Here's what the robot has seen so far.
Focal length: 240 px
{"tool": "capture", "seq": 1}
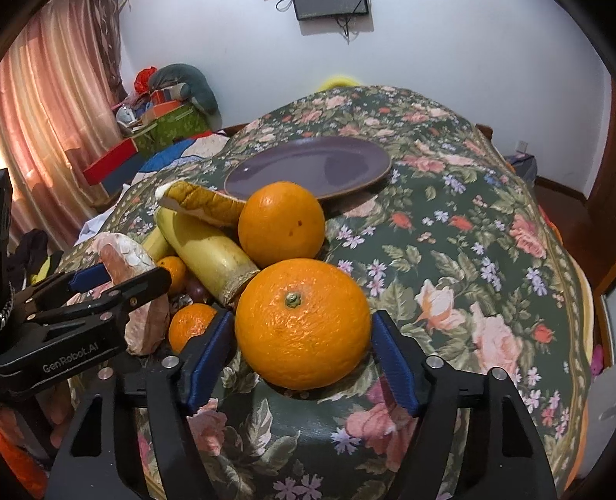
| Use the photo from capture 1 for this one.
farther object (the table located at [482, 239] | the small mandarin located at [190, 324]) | The table. |
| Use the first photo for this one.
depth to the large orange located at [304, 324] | 9.1 centimeters. |
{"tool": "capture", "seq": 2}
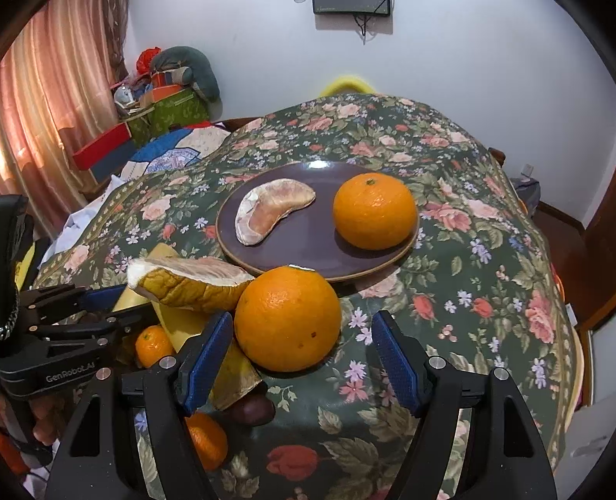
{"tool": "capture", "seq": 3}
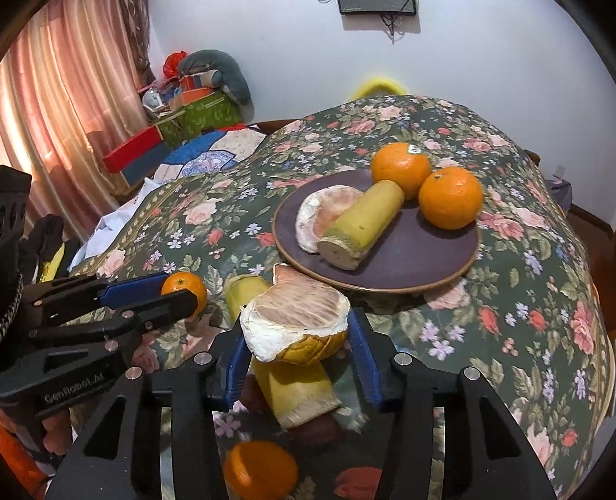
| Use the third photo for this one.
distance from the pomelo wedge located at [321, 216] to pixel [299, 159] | 24.1 centimeters. |
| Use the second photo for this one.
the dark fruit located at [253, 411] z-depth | 10.7 centimeters. |
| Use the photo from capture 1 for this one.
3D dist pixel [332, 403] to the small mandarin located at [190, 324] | 8.6 centimeters. |
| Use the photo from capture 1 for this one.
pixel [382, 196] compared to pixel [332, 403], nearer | Pixel [332, 403]. |
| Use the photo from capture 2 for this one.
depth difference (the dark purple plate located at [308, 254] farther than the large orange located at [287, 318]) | 8.4 centimeters. |
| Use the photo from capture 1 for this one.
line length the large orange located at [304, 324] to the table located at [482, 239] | 17.7 centimeters. |
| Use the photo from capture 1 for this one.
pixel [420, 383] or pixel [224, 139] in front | Pixel [420, 383]. |
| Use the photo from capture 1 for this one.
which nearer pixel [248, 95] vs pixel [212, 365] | Pixel [212, 365]. |
